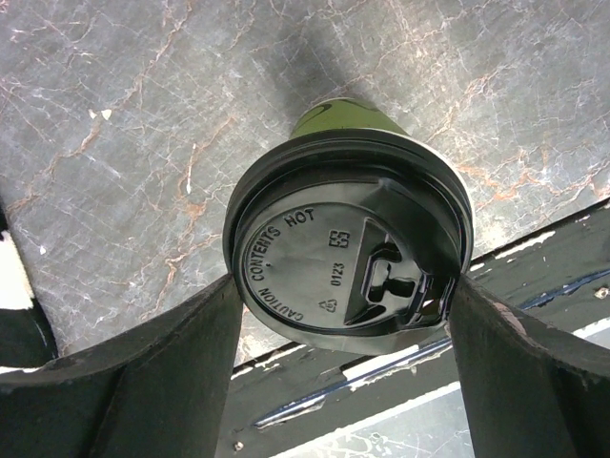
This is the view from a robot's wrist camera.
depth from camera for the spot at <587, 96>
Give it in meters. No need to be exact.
0.24 meters

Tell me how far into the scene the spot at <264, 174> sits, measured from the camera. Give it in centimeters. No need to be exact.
13 centimeters

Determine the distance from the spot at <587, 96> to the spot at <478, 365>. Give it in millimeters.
217 millimeters

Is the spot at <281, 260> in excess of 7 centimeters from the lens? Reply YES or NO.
YES

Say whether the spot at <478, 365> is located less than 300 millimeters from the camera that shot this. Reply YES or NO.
YES

